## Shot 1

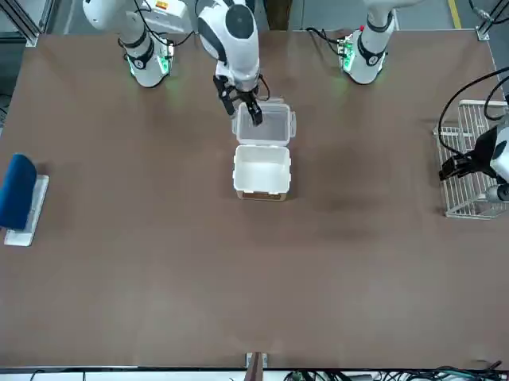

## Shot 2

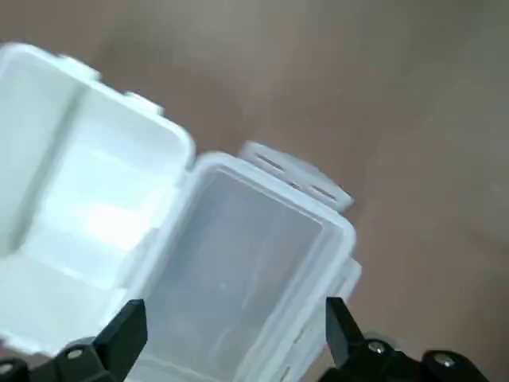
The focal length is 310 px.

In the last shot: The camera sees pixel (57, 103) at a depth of thirty centimetres.
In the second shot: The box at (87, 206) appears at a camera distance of thirty-three centimetres.
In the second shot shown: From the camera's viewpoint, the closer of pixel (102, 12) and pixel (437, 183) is pixel (102, 12).
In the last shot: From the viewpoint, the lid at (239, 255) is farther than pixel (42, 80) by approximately ten centimetres.
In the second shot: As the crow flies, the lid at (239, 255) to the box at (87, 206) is eighteen centimetres.
